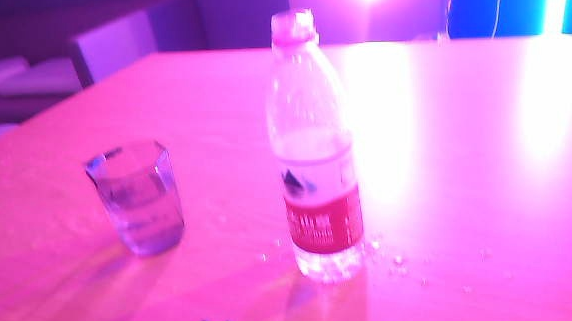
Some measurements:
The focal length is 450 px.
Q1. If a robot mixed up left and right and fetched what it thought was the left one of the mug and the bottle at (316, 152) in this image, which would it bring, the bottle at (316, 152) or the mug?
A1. The bottle.

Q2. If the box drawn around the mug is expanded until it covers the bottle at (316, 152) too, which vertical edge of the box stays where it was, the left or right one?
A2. Left.

